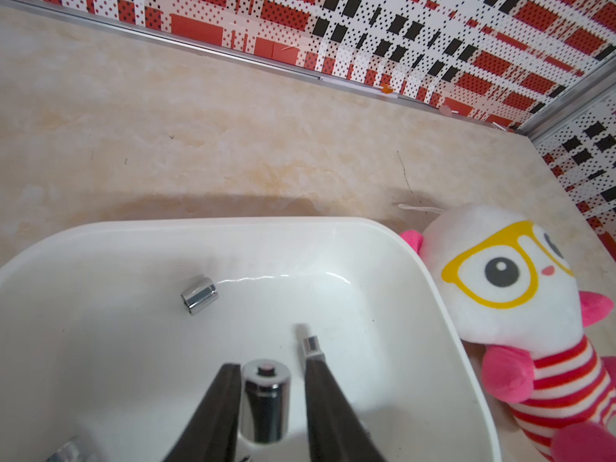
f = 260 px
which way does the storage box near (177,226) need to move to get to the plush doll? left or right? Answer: Right.
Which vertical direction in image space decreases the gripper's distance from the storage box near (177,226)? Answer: Up.
